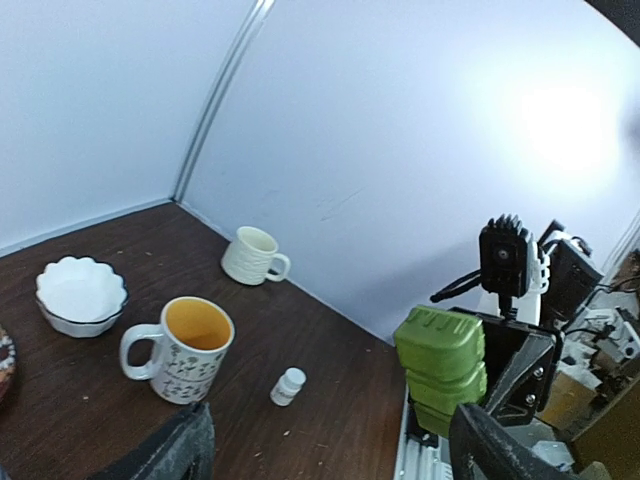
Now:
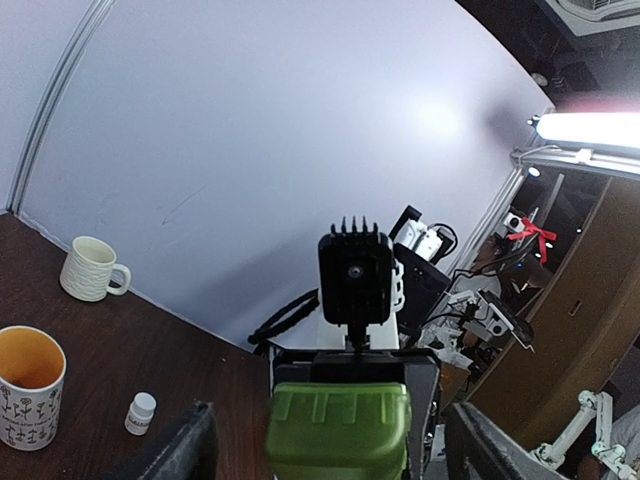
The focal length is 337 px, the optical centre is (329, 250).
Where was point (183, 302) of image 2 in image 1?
[335, 294]
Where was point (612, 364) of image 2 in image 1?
out of view
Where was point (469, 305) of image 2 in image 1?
[606, 326]
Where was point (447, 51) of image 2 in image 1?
[588, 59]
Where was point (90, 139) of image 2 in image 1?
[253, 140]
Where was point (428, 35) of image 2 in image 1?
[568, 43]
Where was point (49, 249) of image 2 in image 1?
[210, 236]
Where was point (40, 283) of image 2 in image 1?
[203, 264]
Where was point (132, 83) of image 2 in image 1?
[292, 90]
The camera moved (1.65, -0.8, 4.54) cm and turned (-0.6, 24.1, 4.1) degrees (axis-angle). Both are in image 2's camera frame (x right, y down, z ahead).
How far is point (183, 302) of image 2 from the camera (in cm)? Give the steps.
Same point in image 1: (335, 294)
Lens distortion: too large to triangulate
Depth ≈ 71.2 cm
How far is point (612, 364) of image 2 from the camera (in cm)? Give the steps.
Same point in image 1: out of view, so can't triangulate
Depth ≈ 196.1 cm
